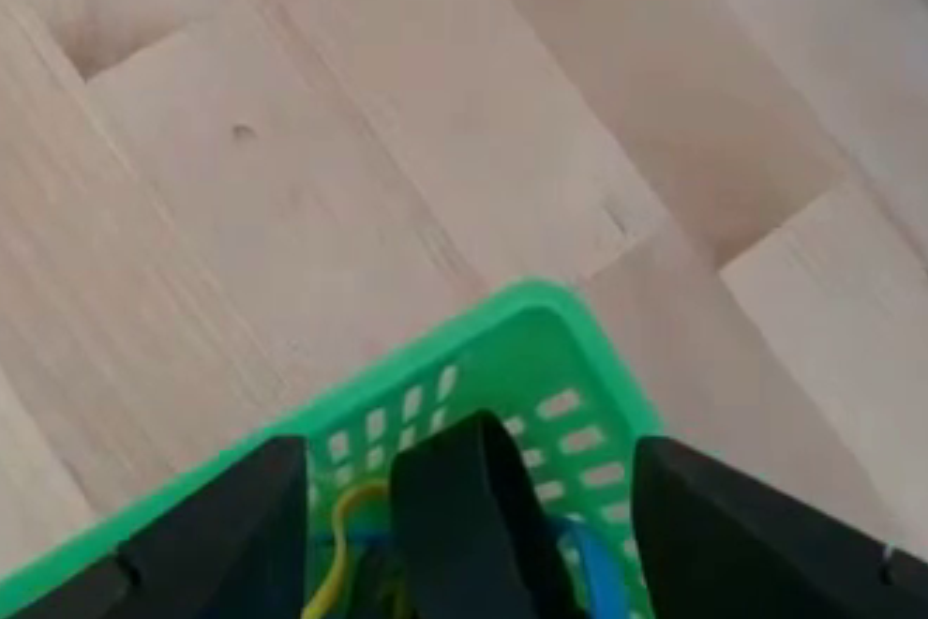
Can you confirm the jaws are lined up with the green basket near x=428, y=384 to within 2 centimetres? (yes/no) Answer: Yes
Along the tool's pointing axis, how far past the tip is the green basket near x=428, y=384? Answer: Approx. 3.8 centimetres.
